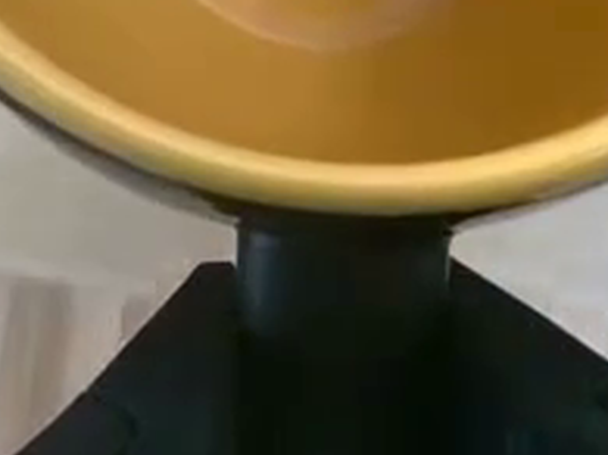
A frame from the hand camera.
Depth of pixel 79,328 from the viewer (cm)? Answer in a sentence. It's roughly 36.4 cm from the lens.
Quick one: pixel 222,176 or pixel 70,204, which is farther out from the camera? Answer in a sentence. Pixel 70,204, it's more distant.
which is deeper pixel 307,26 or pixel 494,409
Answer in a sentence. Pixel 307,26 is the more distant one.
How much is the distance from pixel 79,328 to pixel 70,204 (cm)? Tell me briefly. ~15.8 cm
distance camera pixel 201,375
I need it in cm. Tell me briefly. 7.9 cm, roughly.
